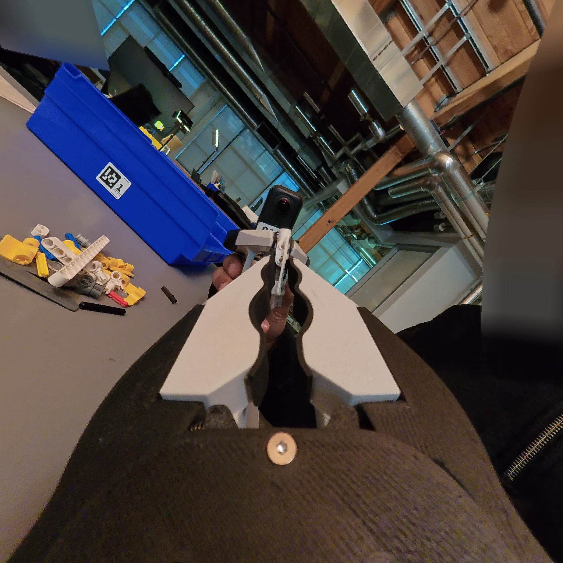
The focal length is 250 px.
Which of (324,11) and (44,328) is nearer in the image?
(44,328)

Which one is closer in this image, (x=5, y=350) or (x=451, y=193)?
(x=5, y=350)

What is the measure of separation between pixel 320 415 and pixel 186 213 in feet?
1.003

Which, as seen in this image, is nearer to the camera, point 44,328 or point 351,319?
point 351,319

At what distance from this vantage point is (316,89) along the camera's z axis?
3.844 m

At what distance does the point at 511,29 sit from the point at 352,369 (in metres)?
3.352

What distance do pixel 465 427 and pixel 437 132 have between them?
10.312 feet

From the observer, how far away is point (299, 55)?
3.601 m

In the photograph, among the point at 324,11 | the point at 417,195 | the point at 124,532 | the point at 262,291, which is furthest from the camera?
the point at 417,195

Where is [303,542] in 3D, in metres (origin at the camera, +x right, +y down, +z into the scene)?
(0.004, 0.042, 0.039)

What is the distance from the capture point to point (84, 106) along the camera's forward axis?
1.061ft

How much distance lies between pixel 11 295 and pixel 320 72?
464.5 centimetres

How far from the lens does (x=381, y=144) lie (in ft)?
11.188

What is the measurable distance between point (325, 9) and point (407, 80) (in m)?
0.920

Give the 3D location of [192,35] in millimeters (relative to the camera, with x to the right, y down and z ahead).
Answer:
(-1665, -4644, 4676)

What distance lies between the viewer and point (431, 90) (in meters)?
2.703

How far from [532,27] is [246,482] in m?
3.329

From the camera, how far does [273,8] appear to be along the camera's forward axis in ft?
10.782

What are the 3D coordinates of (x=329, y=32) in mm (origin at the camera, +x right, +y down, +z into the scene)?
(440, -2262, 2225)

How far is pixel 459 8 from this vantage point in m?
2.081

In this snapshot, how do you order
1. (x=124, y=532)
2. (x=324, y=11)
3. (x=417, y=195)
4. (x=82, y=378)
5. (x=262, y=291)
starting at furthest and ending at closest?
1. (x=417, y=195)
2. (x=324, y=11)
3. (x=82, y=378)
4. (x=262, y=291)
5. (x=124, y=532)

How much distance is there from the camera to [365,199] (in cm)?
388.5

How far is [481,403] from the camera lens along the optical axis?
0.226 metres
